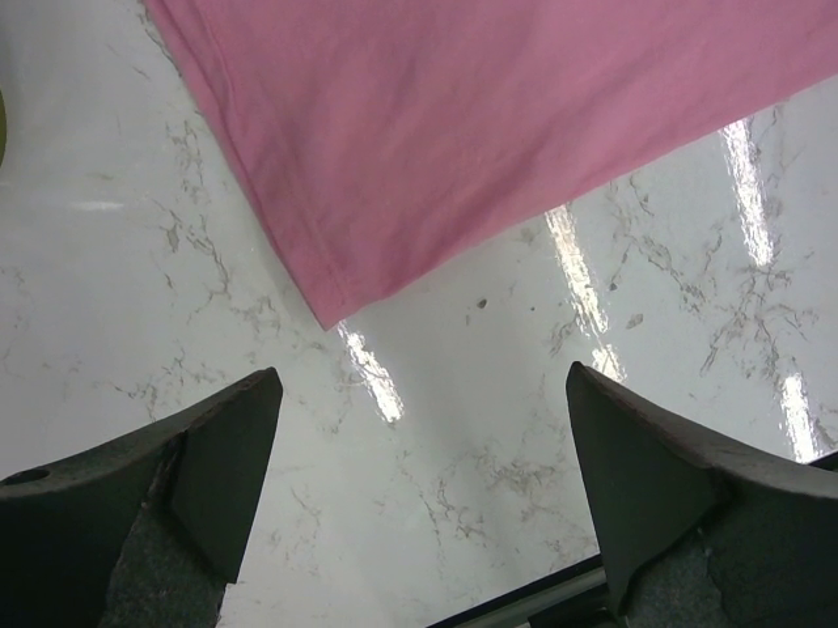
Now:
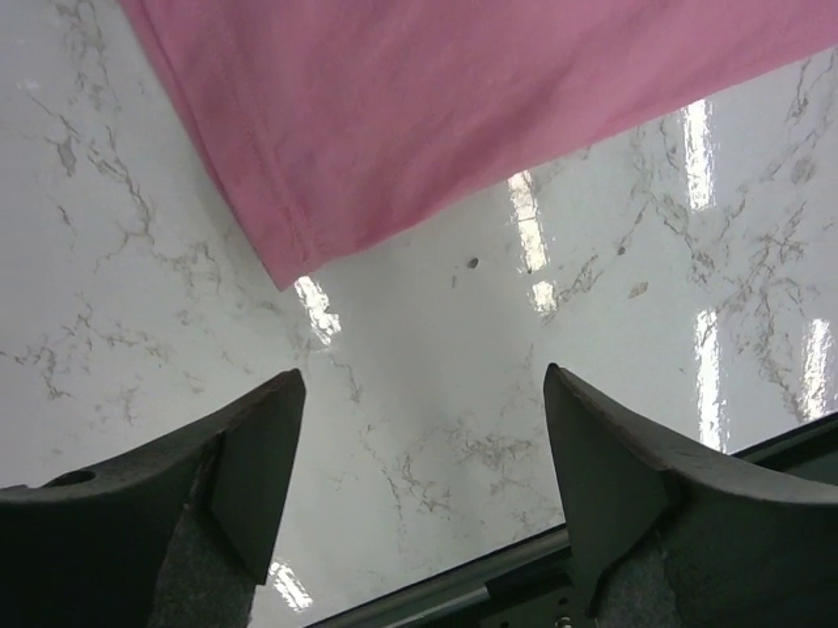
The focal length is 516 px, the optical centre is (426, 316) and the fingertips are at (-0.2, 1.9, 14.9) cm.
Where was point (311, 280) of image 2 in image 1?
[350, 323]
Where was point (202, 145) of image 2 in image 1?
[266, 224]
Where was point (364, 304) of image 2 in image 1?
[395, 342]
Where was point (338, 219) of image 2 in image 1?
[368, 272]
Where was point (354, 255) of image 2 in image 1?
[383, 301]
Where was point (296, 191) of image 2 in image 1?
[335, 252]
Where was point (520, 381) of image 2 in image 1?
[537, 408]
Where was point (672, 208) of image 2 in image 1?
[653, 248]
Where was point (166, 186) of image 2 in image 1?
[240, 255]
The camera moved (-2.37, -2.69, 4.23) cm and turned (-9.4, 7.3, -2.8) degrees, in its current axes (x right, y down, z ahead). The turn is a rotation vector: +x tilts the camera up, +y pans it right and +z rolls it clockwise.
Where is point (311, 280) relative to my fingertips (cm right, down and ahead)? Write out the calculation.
Match in image 1: (350, 323)
Lens distortion: small
Corrected for the turn = (350, 323) rotated by (9.4, -7.3, 2.8) degrees = (282, 231)
Shift in y = 231 - 280 = -49 px
Pixels from centre = 231 - 316 = -85 px
Depth = (focal length * move down - pixels from centre * move ahead) / shift = (516 * (-2.69) - (-85) * 4.23) / (-49) = (-1388.04 - (-359.55)) / (-49) = -1028.49 / (-49) = 21.0 cm
Right of the camera = (x - centre x) * depth / focal length = (311 - 426) * 21.0 / 516 = -4.7 cm
Down from the camera = (y - centre y) * depth / focal length = (280 - 316) * 21.0 / 516 = -1.5 cm
Offset = (right, down, depth) - fingertips = (-4.7, -1.5, 21.0) - (-0.2, 1.9, 14.9) = (-4.5, -3.4, 6.1) cm
Between the fingers? no
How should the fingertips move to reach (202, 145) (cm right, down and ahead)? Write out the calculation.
Match in image 1: (266, 224)
Lens distortion: small
Corrected for the turn = (266, 224) rotated by (9.4, -7.3, 2.8) degrees = (188, 116)
Shift in y = 116 - 145 = -29 px
Pixels from centre = 116 - 316 = -200 px
Depth = (focal length * move down - pixels from centre * move ahead) / shift = (516 * (-2.69) - (-200) * 4.23) / (-29) = (-1388.04 - (-846)) / (-29) = -542.04 / (-29) = 18.7 cm
Right of the camera ≈ -8.3 cm
Down from the camera ≈ -6.3 cm
Offset = (right, down, depth) - fingertips = (-8.3, -6.3, 18.7) - (-0.2, 1.9, 14.9) = (-8.1, -8.2, 3.8) cm
Between the fingers? no
